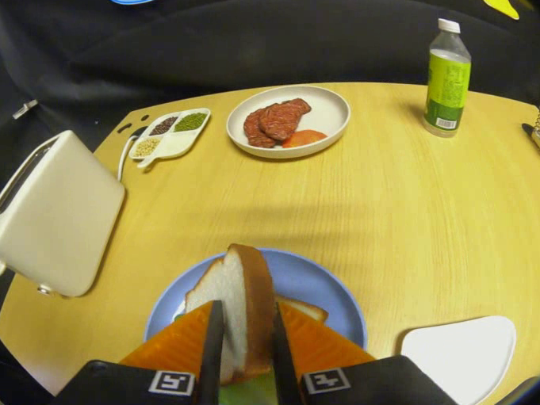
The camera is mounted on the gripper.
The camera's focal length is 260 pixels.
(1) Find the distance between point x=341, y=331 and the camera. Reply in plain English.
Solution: In camera coordinates, point x=341, y=331 has a depth of 18.7 centimetres.
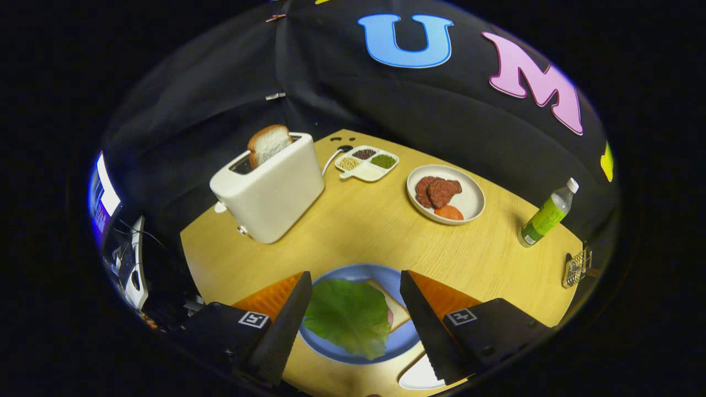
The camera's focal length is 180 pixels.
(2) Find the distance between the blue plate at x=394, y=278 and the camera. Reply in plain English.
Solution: In camera coordinates, the blue plate at x=394, y=278 has a depth of 25.3 centimetres.
